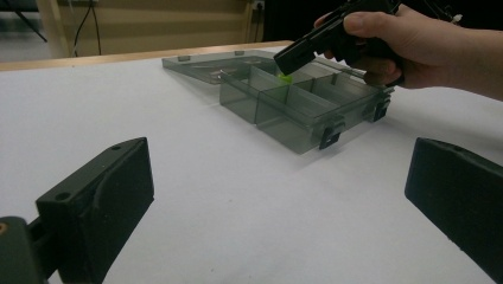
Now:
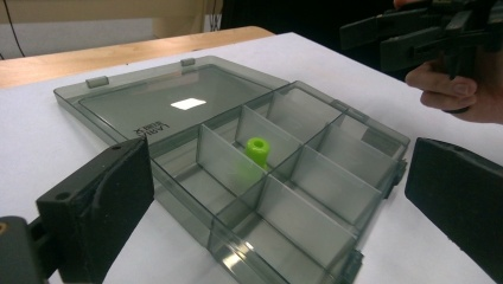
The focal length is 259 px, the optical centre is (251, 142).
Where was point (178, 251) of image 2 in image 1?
[238, 124]
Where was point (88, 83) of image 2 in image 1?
[178, 58]
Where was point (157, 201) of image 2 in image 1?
[225, 106]
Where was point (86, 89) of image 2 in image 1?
[177, 61]
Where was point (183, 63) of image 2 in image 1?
[236, 53]
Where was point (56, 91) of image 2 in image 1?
[162, 59]
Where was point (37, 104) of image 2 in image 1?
[152, 67]
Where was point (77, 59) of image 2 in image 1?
[165, 54]
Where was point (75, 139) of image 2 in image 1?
[176, 81]
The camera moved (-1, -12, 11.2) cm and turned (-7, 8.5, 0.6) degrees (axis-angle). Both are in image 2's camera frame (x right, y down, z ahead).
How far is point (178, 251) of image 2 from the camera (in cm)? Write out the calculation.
In image 1: (238, 124)
Lens distortion: small
Corrected for the turn = (238, 124) rotated by (7, -8.5, -0.6) degrees = (198, 91)
Disparity in y = 91 − 251 = -160 px
Pixels from centre = 91 − 142 = -51 px
Depth = (focal length × move down − pixels from centre × move ahead) ÷ disparity = (259 × (-12) − (-51) × 11.2) ÷ (-160) = (-3108 − (-571.2)) ÷ (-160) = -2536.8 ÷ (-160) = 15.9 cm
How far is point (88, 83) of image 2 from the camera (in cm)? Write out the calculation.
In image 1: (178, 58)
Lens distortion: small
Corrected for the turn = (178, 58) rotated by (7, -8.5, -0.6) degrees = (128, 16)
Disparity in y = 16 − 83 = -67 px
Pixels from centre = 16 − 142 = -126 px
Depth = (focal length × move down − pixels from centre × move ahead) ÷ disparity = (259 × (-12) − (-126) × 11.2) ÷ (-67) = (-3108 − (-1411.2)) ÷ (-67) = -1696.8 ÷ (-67) = 25.3 cm
